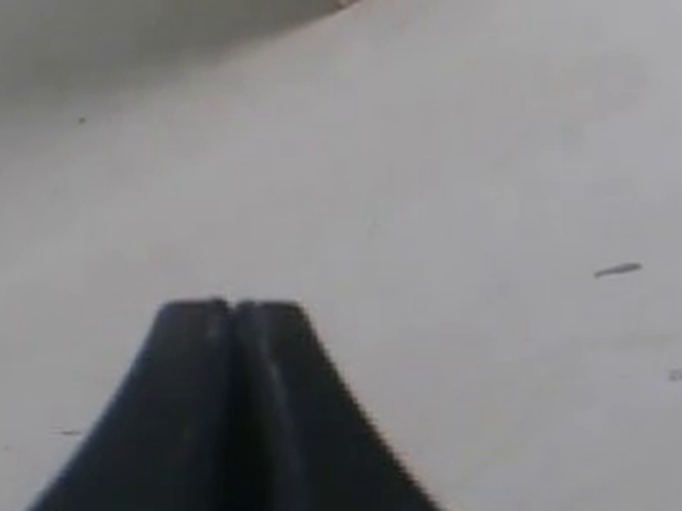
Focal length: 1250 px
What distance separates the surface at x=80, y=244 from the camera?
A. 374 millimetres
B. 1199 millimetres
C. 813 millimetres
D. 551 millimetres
A. 374 millimetres

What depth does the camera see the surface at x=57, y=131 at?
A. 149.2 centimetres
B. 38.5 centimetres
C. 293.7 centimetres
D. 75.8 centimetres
B. 38.5 centimetres

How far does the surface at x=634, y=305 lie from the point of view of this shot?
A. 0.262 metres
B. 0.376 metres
B. 0.376 metres

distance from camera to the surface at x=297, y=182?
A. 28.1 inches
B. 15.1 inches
B. 15.1 inches

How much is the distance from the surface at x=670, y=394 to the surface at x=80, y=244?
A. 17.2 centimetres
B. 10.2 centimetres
A. 17.2 centimetres

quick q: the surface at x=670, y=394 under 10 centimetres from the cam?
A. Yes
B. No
B. No

